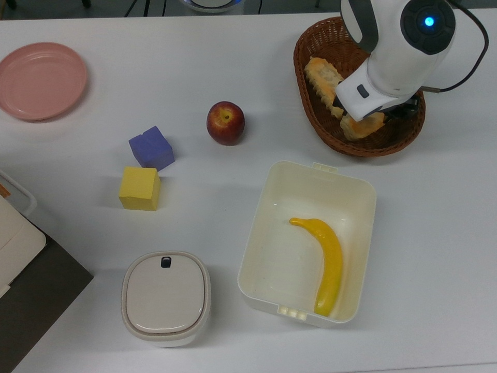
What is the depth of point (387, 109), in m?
0.77
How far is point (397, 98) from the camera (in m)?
0.69
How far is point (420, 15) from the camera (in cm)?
55.5
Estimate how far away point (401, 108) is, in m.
0.85
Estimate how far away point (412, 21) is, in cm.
55.5
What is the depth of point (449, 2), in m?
0.63
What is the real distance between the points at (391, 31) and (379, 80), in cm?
10.3
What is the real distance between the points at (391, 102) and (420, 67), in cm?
11.5
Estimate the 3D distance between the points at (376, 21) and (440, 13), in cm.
8.0
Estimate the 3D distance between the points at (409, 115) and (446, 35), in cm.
27.8
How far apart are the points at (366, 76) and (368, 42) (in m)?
0.07
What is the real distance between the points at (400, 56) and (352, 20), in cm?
9.6
